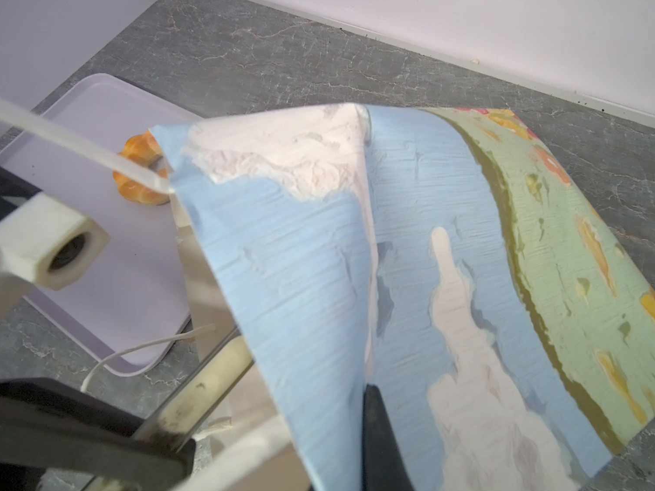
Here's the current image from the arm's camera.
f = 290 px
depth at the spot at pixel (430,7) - 38.5cm
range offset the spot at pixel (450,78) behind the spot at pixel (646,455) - 16.7cm
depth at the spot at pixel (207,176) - 8.8cm
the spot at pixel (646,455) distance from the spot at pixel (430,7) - 51.3cm
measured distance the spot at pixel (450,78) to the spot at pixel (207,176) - 41.1cm
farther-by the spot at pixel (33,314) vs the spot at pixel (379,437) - 29.4cm
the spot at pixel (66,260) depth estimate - 14.6cm
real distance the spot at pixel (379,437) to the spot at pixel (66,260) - 15.4cm
